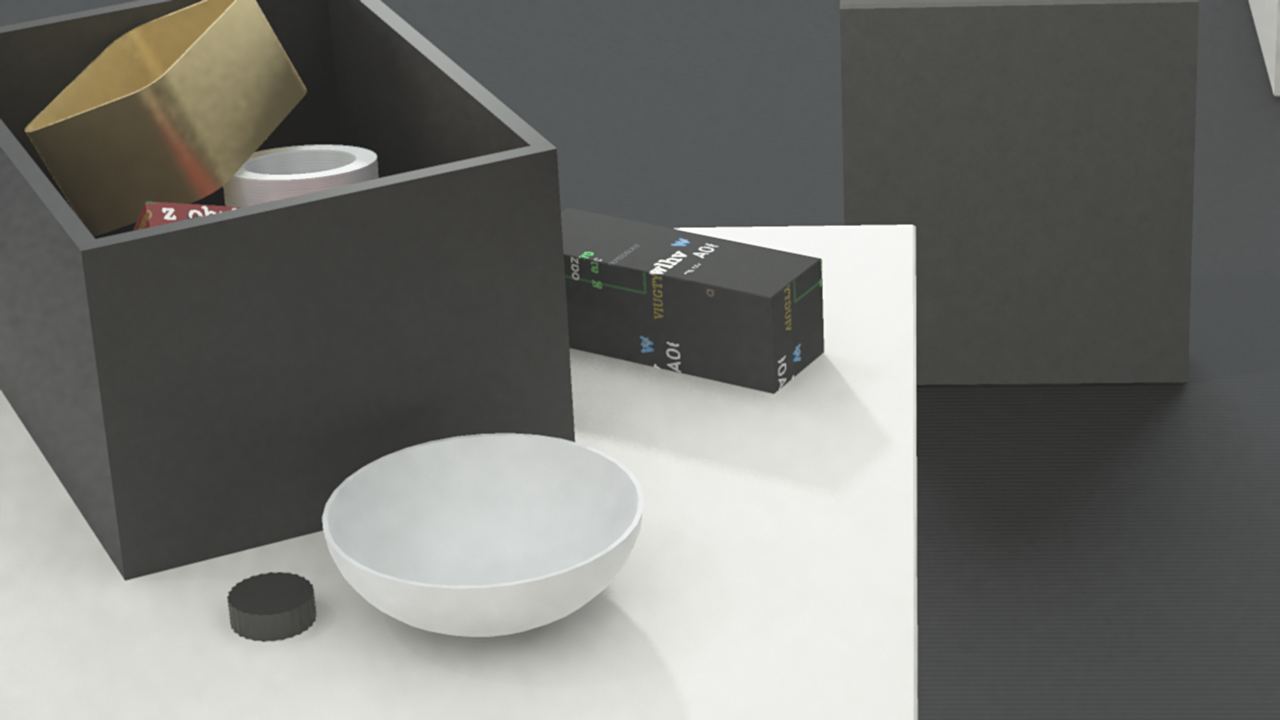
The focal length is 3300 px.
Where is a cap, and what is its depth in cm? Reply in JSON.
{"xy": [271, 606], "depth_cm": 193.4}
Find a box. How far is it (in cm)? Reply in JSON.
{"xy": [691, 301], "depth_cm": 219.5}
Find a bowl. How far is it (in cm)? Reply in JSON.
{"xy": [484, 531], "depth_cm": 201.6}
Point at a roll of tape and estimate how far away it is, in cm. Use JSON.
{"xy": [298, 173], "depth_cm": 223.0}
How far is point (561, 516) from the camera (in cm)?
200.9
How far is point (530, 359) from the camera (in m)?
2.066
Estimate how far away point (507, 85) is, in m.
4.966
